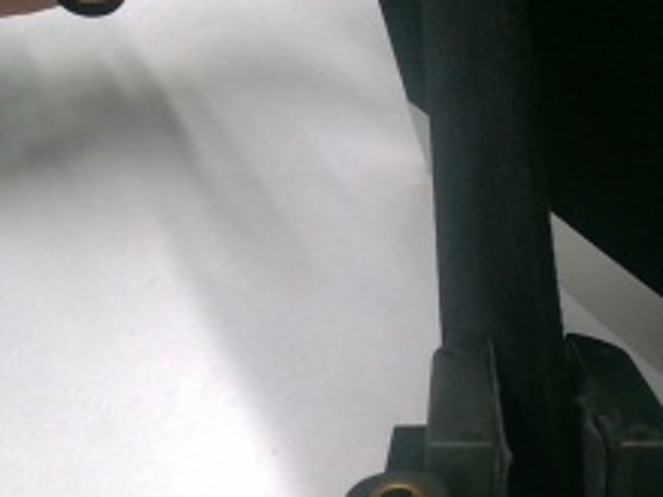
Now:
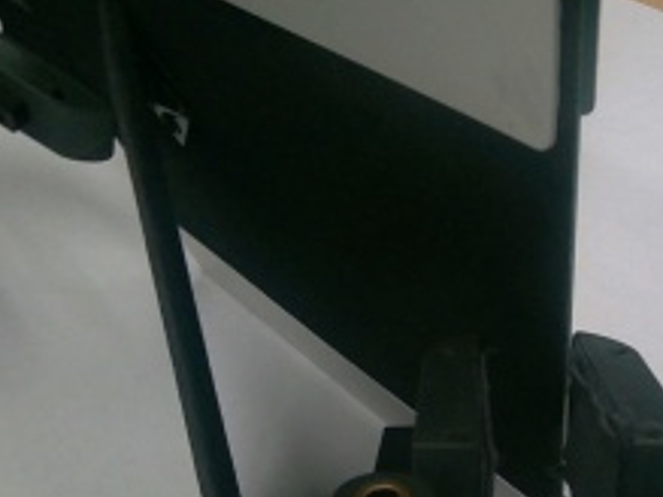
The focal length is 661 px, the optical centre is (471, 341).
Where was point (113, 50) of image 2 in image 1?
moved
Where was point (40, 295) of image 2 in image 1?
[289, 200]
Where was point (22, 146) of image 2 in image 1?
[272, 51]
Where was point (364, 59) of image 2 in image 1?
out of view
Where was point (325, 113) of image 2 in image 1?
out of view
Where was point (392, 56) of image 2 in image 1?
out of view
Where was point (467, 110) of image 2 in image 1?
out of view
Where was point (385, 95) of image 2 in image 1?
out of view
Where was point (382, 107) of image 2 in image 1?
out of view
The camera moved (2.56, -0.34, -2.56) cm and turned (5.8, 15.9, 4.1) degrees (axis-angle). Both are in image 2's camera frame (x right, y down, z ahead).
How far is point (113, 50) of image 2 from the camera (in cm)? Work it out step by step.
In image 1: it moved, so can't triangulate
Depth by eye ≈ 15.5 cm
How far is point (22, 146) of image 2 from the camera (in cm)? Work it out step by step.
In image 1: (272, 51)
Lens distortion: small
Corrected for the turn = (272, 51) rotated by (-5.8, -15.9, -4.1) degrees = (40, 117)
Parallax in y = 117 − 146 = -29 px
Pixels from centre = 117 − 341 = -224 px
Depth = (focal length × move down − pixels from centre × move ahead) / parallax = (661 × (-0.34) − (-224) × (-2.56)) / (-29) = (-224.74 − 573.44) / (-29) = -798.18 / (-29) = 27.5 cm
